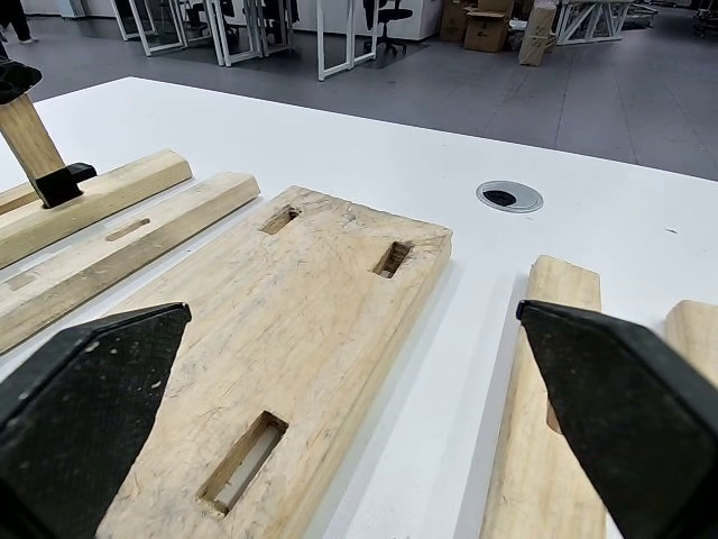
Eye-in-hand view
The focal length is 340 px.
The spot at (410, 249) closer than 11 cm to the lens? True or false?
false
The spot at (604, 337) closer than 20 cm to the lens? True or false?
true
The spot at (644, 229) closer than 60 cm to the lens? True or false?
true
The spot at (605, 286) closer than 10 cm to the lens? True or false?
false
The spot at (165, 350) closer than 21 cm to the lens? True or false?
true
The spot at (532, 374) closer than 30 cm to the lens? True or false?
true
